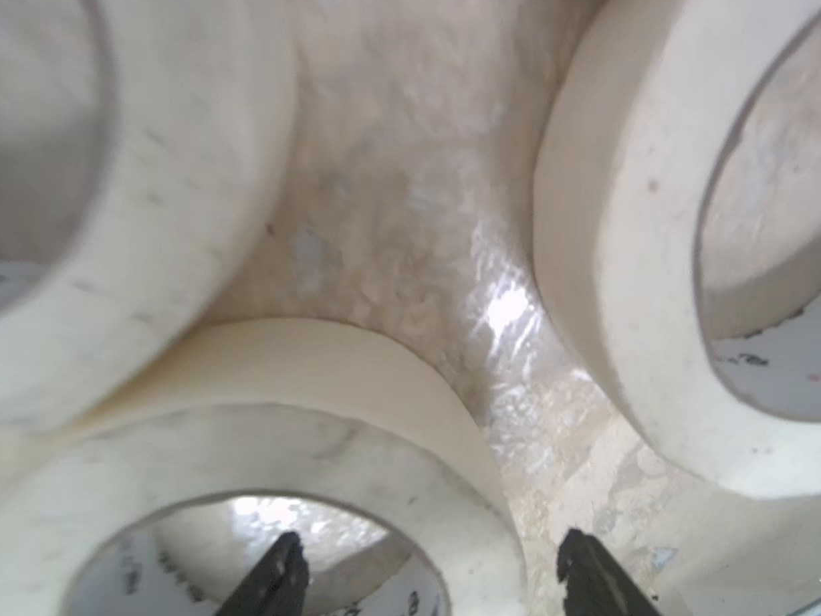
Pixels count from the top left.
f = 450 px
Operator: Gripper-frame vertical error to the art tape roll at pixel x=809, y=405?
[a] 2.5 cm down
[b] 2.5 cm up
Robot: b
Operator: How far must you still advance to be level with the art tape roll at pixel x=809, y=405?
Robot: 2.0 cm
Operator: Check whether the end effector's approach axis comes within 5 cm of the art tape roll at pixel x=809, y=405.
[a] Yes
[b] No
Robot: b
